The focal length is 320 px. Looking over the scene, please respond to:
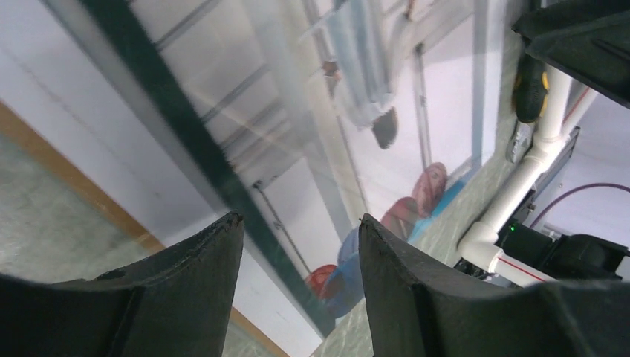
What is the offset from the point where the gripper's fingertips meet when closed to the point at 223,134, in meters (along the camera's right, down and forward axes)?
(-0.035, -0.038, -0.006)

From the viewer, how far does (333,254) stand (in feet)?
0.77

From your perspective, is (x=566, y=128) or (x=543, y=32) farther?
(x=566, y=128)

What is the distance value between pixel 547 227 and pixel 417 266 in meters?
0.86

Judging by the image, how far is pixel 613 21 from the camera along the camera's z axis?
0.677ft

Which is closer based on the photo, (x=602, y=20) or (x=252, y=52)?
(x=252, y=52)

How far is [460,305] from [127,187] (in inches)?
4.95

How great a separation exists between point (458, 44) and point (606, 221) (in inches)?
27.58

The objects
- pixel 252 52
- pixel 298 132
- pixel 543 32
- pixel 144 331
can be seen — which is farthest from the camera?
pixel 543 32

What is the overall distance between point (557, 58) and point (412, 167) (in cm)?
12.5

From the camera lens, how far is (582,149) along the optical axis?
25.10 inches

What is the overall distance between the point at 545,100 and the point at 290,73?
1.015 feet

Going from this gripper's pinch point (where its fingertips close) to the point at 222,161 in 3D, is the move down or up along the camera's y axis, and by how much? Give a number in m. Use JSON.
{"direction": "up", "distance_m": 0.026}

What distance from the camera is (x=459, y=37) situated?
0.23 m

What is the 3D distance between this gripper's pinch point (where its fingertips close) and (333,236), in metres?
0.08

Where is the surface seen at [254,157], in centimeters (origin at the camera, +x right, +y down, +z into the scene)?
(-2.9, -1.1, 15.9)

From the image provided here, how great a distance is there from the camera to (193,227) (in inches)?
6.00

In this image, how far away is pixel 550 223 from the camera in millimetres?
751

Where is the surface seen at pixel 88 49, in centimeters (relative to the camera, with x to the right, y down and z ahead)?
(-7.2, -4.2, 10.1)

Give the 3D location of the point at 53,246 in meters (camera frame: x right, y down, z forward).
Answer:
(-0.100, 0.025, 0.121)

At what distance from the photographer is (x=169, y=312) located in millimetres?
72

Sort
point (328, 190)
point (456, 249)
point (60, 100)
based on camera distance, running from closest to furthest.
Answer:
1. point (60, 100)
2. point (328, 190)
3. point (456, 249)

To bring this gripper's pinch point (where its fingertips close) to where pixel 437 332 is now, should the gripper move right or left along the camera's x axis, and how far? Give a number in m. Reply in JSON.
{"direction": "right", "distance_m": 0.028}

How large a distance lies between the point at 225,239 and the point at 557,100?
431mm

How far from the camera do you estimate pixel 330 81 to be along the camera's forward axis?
0.17 metres

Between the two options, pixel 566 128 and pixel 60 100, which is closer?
pixel 60 100

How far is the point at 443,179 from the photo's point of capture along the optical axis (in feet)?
1.00
